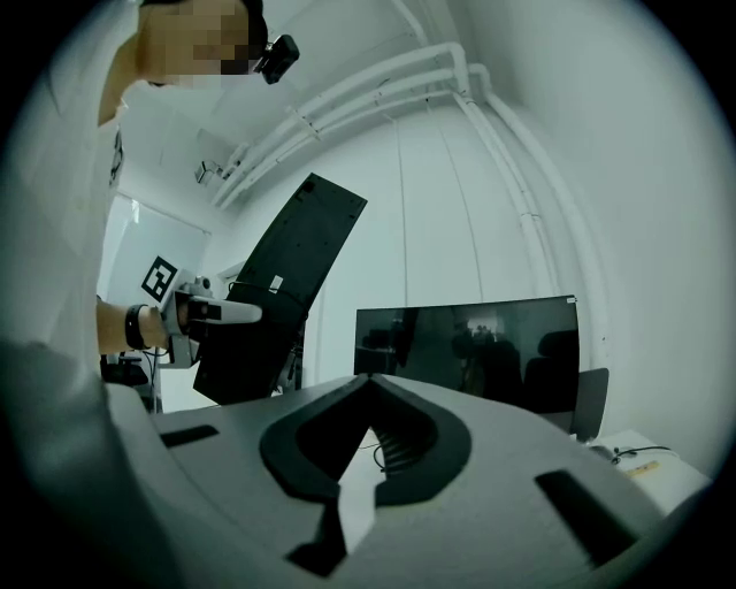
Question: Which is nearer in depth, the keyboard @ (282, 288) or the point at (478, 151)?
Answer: The keyboard @ (282, 288).

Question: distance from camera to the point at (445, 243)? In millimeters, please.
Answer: Roughly 707mm.

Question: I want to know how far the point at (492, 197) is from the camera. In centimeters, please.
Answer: Roughly 64.2cm.

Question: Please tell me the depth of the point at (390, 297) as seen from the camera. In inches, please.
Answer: Roughly 30.2in.

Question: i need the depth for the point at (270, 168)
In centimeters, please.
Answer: Roughly 158.4cm.

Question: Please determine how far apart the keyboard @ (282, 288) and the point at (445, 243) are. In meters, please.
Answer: Roughly 0.687m.

